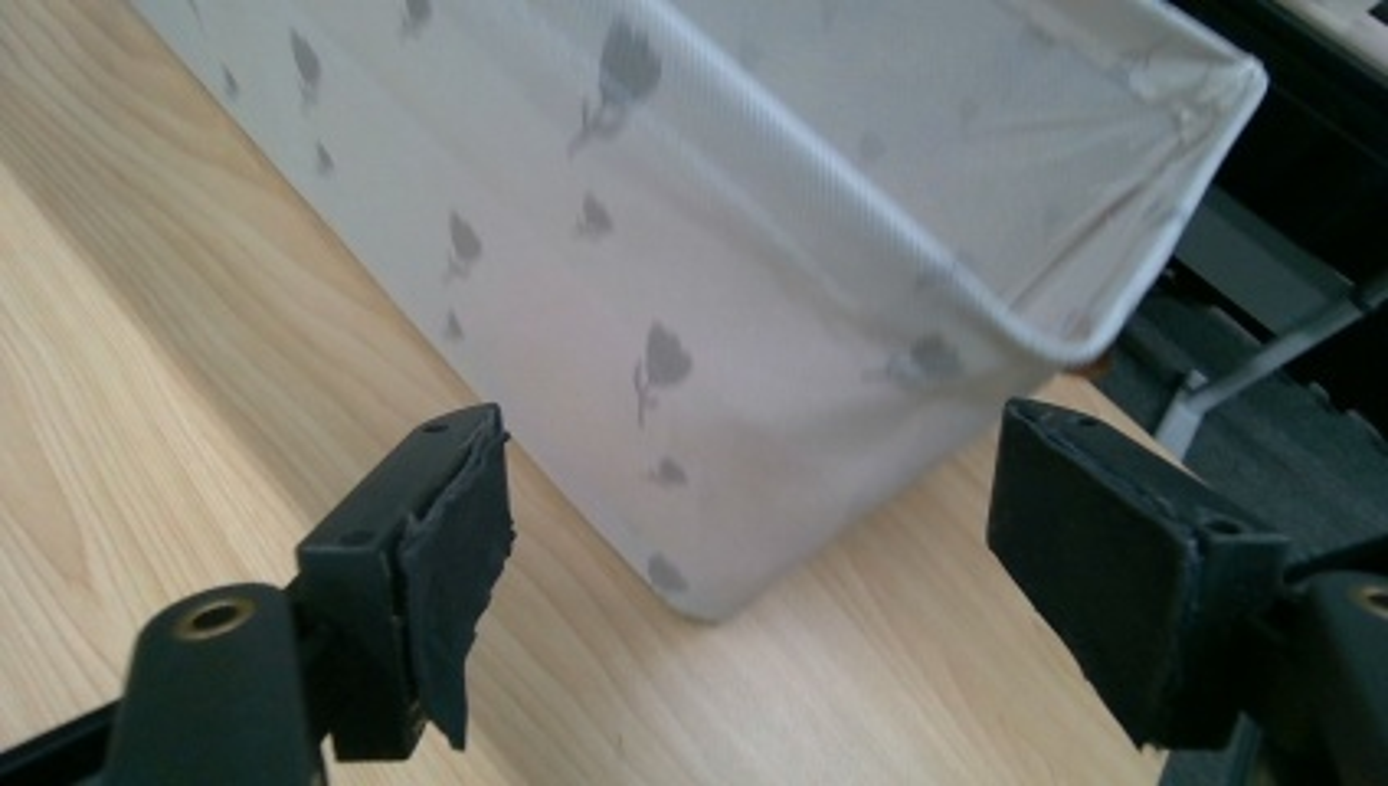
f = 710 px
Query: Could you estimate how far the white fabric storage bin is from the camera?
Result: 17.4 centimetres
